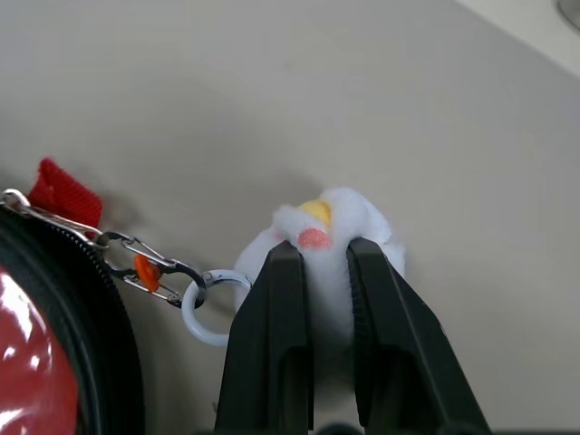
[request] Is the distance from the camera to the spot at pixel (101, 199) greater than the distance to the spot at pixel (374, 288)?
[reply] Yes
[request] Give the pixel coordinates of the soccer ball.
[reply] No soccer ball in this image
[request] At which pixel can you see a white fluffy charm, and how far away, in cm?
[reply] (331, 239), 8.1 centimetres
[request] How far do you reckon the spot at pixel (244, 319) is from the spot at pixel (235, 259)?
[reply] ~5.0 centimetres
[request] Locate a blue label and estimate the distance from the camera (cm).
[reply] Not found
